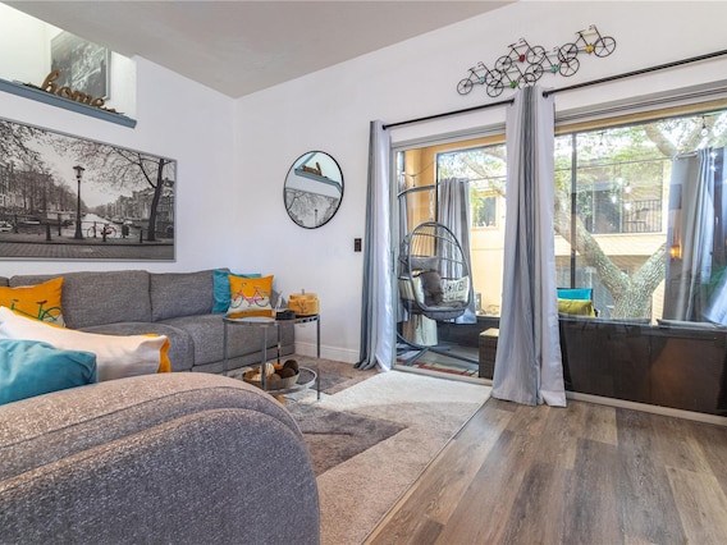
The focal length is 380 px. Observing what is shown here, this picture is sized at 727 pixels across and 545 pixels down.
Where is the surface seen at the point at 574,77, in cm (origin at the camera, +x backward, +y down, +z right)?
(-254, -131, 142)

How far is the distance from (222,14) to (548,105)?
2453 millimetres

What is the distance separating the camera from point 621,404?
7.99ft

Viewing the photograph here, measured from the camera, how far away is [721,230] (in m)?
2.22

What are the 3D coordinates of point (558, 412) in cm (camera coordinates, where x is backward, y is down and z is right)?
(-238, 88, 123)

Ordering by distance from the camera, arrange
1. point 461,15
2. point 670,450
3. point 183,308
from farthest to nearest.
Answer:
point 183,308, point 461,15, point 670,450

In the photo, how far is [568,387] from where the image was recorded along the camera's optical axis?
8.54 ft

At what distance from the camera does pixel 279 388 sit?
219 centimetres

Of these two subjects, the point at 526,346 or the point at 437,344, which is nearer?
the point at 526,346

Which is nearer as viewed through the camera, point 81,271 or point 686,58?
point 686,58

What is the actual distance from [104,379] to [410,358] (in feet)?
9.90

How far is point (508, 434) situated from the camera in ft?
6.84

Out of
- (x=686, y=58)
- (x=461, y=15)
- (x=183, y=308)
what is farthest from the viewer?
(x=183, y=308)

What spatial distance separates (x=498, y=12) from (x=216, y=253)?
3393mm

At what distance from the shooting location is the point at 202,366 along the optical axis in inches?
115

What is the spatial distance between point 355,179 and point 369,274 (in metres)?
0.92

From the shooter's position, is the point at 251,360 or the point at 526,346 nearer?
the point at 526,346

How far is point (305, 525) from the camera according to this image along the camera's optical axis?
2.45 ft

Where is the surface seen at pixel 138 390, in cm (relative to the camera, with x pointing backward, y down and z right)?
(-58, 18, -34)

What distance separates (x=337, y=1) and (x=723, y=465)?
3.50 meters

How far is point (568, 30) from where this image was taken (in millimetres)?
2554

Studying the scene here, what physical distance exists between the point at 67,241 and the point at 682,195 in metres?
4.36

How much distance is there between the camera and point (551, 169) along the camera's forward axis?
8.32 feet
